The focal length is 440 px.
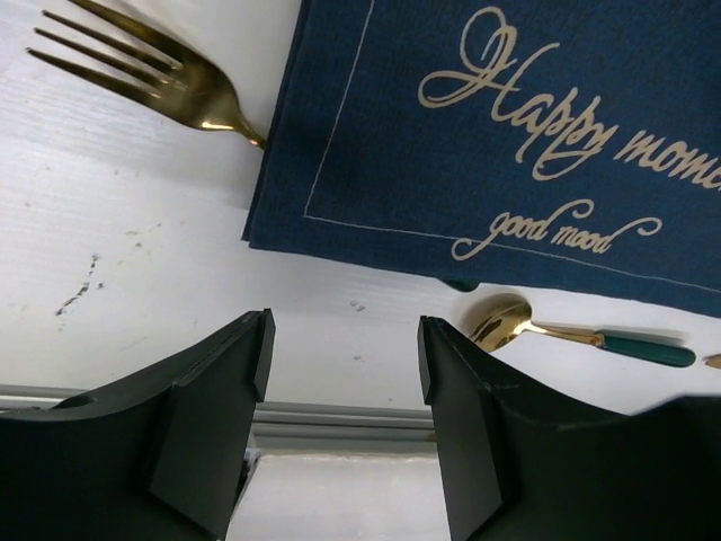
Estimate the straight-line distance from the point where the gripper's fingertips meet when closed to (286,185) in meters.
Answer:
0.056

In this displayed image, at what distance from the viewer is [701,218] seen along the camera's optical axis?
0.226 metres

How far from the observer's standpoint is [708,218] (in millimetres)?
227

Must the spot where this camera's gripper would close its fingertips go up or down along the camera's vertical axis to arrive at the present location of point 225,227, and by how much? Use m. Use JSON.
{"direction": "up", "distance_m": 0.036}

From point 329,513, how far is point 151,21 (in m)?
0.364

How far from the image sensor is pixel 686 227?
0.228 meters

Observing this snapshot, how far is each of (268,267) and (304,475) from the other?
0.188 m

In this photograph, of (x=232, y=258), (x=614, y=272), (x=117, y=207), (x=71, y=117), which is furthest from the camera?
(x=614, y=272)

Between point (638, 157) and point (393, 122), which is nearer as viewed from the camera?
point (393, 122)

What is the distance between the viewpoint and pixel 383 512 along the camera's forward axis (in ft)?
1.266

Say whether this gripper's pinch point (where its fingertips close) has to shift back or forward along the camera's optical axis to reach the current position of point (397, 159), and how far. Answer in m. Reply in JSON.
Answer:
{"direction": "forward", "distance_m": 0.023}

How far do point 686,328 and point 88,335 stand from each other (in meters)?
0.358

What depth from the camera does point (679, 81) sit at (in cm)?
17.4

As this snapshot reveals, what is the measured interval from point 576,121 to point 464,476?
150mm

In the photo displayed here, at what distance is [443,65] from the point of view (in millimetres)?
153

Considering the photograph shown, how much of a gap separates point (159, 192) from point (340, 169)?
0.225 feet

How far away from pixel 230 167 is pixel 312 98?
40 millimetres

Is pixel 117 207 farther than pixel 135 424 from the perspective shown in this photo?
Yes

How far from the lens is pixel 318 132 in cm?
15.8

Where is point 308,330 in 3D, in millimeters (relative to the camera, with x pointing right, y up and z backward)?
(-27, -29, -229)

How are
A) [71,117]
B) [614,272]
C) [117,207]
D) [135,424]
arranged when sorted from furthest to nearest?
[614,272]
[117,207]
[71,117]
[135,424]

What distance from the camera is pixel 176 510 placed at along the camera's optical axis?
8.2 centimetres

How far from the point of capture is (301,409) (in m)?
0.272

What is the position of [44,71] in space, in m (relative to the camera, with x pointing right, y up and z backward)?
(-0.097, 0.062, -0.134)

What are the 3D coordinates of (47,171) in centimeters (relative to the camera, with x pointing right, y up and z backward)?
(-10.9, 3.6, -15.3)

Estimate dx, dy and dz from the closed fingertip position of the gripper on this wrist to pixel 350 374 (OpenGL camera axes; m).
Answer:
(0.000, -0.042, -0.109)

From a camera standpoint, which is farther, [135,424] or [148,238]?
[148,238]
